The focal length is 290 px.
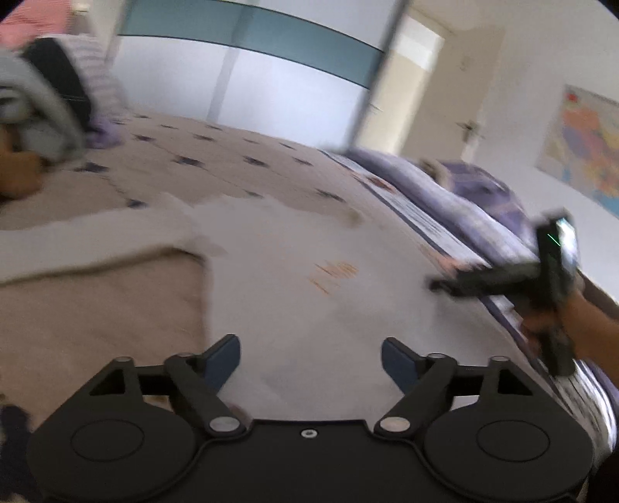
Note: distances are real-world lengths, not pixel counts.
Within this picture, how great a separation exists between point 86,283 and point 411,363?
9.12 inches

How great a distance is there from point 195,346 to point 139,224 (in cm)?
17.5

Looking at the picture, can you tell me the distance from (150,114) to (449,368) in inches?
54.88

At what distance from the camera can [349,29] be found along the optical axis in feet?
4.394

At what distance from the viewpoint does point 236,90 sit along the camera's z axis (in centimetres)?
145.4

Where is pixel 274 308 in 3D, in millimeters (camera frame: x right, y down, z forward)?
(-30, 30, 234)

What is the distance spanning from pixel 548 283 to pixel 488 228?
1.697ft

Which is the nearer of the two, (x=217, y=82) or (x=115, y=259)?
(x=115, y=259)

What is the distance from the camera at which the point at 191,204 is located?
1.196 ft

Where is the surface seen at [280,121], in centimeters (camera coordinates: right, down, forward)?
(-19.4, -92.9, 162.8)

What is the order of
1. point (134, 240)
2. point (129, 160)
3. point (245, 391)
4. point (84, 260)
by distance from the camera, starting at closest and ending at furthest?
point (245, 391) < point (84, 260) < point (134, 240) < point (129, 160)

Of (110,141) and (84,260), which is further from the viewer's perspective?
(110,141)

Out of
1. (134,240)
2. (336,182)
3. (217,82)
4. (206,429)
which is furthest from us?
(217,82)

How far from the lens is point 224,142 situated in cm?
79.3

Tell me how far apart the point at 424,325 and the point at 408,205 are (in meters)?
0.654

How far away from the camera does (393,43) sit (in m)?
1.439

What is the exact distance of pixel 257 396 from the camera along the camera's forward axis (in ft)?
0.523

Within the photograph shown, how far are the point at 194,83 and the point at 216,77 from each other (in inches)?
5.39

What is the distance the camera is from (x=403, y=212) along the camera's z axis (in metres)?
0.740

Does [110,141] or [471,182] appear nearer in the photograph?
[110,141]

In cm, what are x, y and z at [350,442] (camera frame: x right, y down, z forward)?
(0.9, 3.7, 5.5)

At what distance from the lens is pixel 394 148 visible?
2.809m

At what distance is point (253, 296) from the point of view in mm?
235
